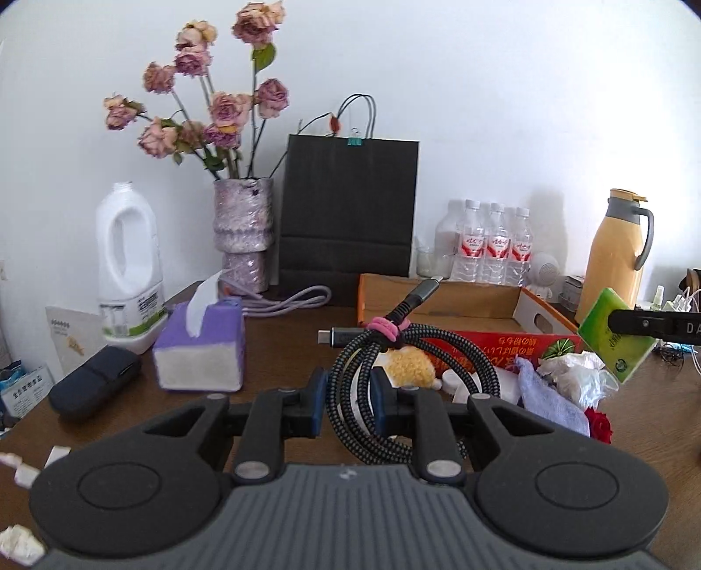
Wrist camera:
distance the lilac cloth at x=547, y=397 to the spot at pixel x=306, y=140: 22 inches
the open cardboard box at x=543, y=322 depth from viewpoint: 19 inches
closer to viewer the dark case at x=94, y=387 vs the brown table at x=280, y=333: The dark case
estimated 3D distance, the brown table at x=280, y=333 to the open cardboard box at x=543, y=322: 17 inches
the spot at pixel x=536, y=200 range from camera: 26 inches
Distance (the red rose at x=599, y=423, the spot at pixel x=536, y=200): 23 inches
the lilac cloth at x=547, y=397 depth (from camera): 11 inches
which nearer the red rose at x=599, y=423 vs the spot at pixel x=306, y=140: The red rose at x=599, y=423
